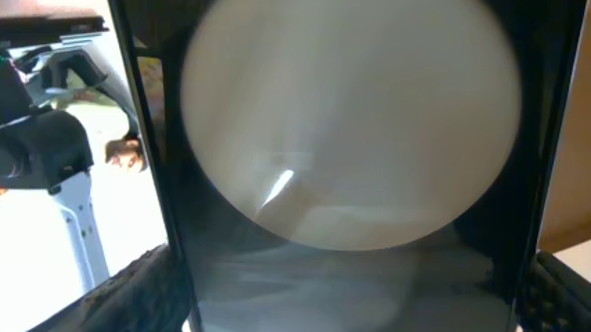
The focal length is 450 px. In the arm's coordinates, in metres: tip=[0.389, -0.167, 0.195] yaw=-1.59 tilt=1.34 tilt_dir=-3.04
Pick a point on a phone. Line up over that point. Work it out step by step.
Phone: at (348, 114)
Spot straight below the gripper: (357, 273)
Offset right in the picture ≈ 0.016 m
Offset up in the picture ≈ 0.011 m
Picture right, in the arm's axes = (cos(yaw), sin(yaw)) = (cos(-1.59), sin(-1.59)) = (-0.019, -1.000)
Picture up, in the arm's axes = (-sin(yaw), cos(yaw)) = (1.000, -0.019)
Move = offset right × picture right + offset up × picture up = 0.016 × (-0.019, -1.000) + 0.011 × (1.000, -0.019) = (0.011, -0.016) m
Goal = tip + move = (0.389, -0.167) + (0.011, -0.016) = (0.400, -0.183) m
Length of the move = √(0.011² + (-0.016)²) = 0.019 m
Lined up already (within 0.02 m)? 0.019 < 0.02, so yes
